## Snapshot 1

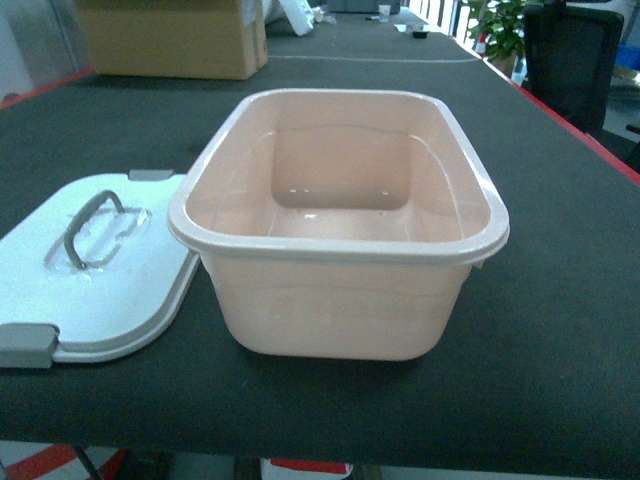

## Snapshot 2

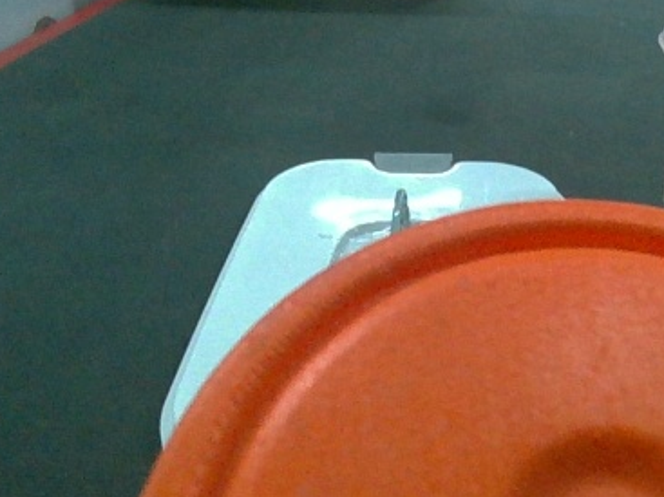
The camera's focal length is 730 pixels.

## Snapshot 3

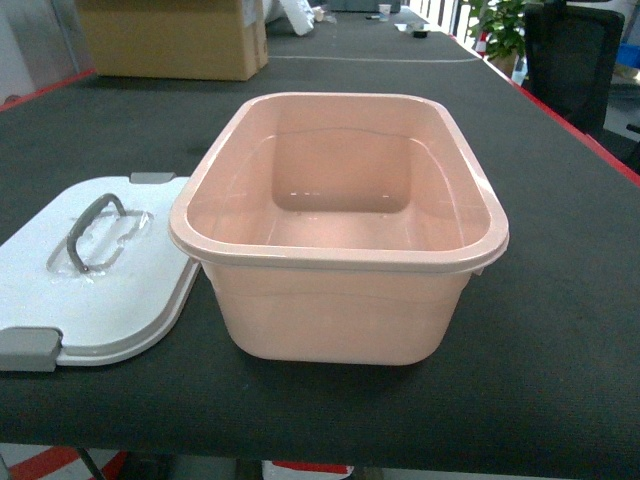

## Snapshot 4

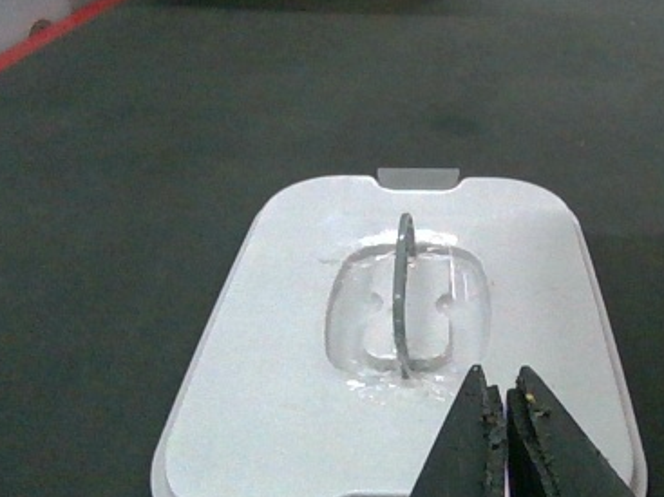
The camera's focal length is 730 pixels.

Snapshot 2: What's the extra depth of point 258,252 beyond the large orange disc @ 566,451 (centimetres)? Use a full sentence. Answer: The camera's distance to point 258,252 is greater than its distance to the large orange disc @ 566,451 by 42.3 cm.
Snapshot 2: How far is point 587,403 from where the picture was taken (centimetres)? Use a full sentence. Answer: In camera coordinates, point 587,403 has a depth of 8.1 cm.
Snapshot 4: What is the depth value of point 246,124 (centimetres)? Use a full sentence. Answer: The camera is separated from point 246,124 by 72.9 cm.
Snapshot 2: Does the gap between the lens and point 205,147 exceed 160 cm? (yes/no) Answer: no
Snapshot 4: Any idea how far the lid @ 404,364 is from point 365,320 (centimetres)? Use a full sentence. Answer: Measured in 3D, the distance from the lid @ 404,364 to point 365,320 is 5.0 cm.
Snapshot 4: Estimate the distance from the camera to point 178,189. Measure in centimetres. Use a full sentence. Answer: The image puts point 178,189 at a depth of 61.9 cm.
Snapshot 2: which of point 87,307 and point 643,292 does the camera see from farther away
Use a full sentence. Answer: Of point 87,307 and point 643,292, the one farther from the camera is point 87,307.
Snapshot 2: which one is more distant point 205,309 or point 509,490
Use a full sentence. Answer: Of point 205,309 and point 509,490, the one sitting further away is point 205,309.
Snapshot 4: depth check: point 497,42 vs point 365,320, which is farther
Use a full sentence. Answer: Comparing how far point 497,42 and point 365,320 are from the camera, the farther is point 497,42.
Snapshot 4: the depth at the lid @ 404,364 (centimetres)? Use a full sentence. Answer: From the lens, the lid @ 404,364 is about 39.1 cm away.
